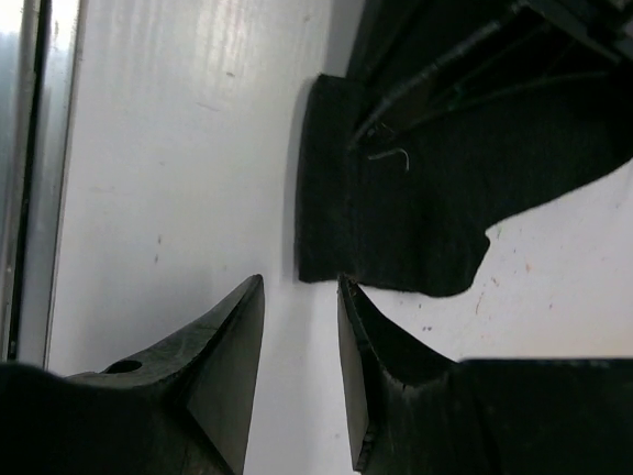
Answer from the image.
Query: depth from camera for the spot at pixel (526, 354)
In inches, please.
Result: 11.3 inches
Query: Tell me the distance from the viewpoint to the spot at pixel (332, 283). In inches, please.
Result: 8.1 inches
Query: how far away is the spot at pixel (484, 62) from the camera in this shot
In inches, please.
Result: 6.2 inches
Query: Depth of the spot at pixel (139, 184) from the viewer, in inches?
Result: 6.2 inches
Query: What depth does the camera see the spot at pixel (21, 141) at, in inches?
Result: 5.4 inches
Query: Nearer to camera: the spot at pixel (454, 216), or the spot at pixel (402, 107)?
Result: the spot at pixel (402, 107)
